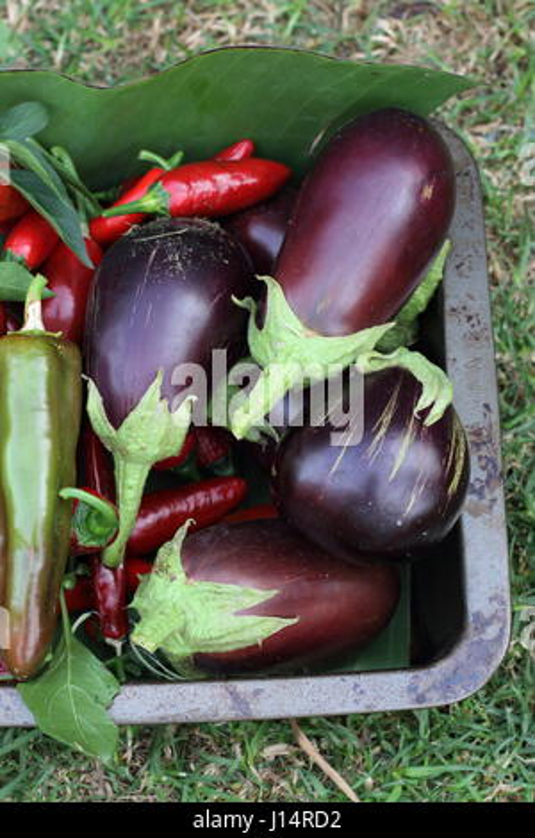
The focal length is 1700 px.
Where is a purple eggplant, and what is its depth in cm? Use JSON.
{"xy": [154, 343], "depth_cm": 85.6}
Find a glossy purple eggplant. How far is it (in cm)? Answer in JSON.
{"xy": [366, 221], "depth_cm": 85.3}
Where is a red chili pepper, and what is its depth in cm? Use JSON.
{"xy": [98, 571], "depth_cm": 90.5}
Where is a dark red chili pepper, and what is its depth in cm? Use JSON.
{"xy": [211, 188], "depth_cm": 93.7}
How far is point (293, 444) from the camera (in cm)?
86.6
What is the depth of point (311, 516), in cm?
85.6
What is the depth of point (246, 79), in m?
0.929
